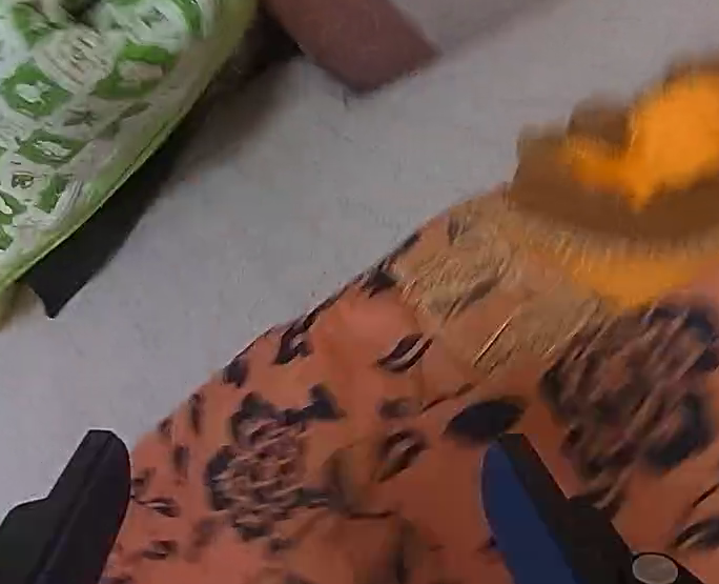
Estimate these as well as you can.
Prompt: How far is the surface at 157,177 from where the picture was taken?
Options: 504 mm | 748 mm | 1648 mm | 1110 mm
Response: 504 mm

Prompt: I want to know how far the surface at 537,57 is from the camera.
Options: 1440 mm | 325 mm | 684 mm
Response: 325 mm

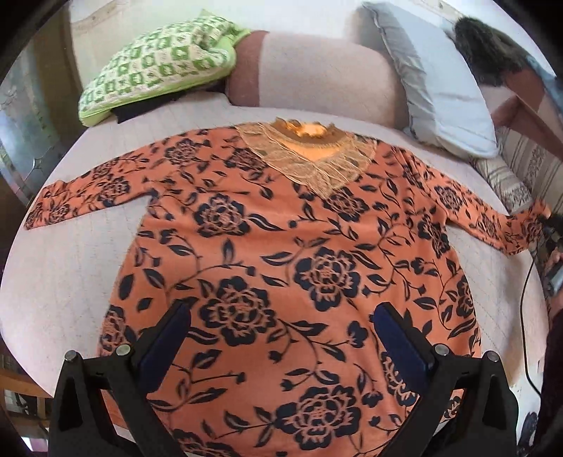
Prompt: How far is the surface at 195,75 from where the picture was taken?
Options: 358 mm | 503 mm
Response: 358 mm

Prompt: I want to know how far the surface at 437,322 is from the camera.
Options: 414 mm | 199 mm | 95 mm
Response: 199 mm

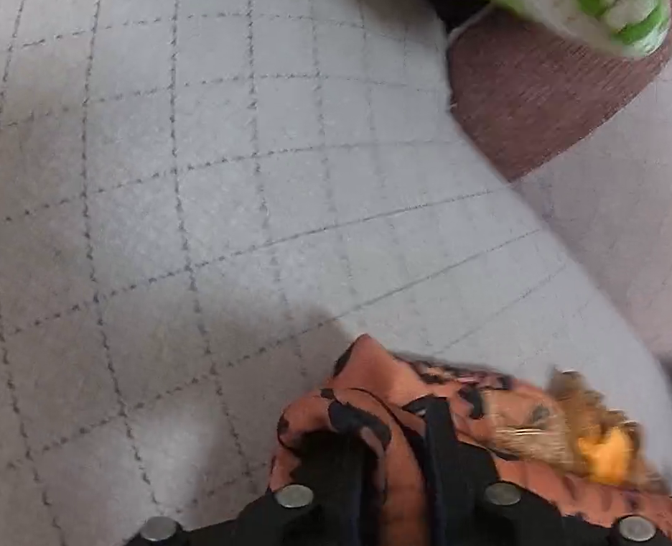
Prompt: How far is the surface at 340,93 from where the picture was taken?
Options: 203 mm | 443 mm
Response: 203 mm

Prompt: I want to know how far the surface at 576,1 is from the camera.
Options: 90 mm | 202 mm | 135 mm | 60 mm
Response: 135 mm

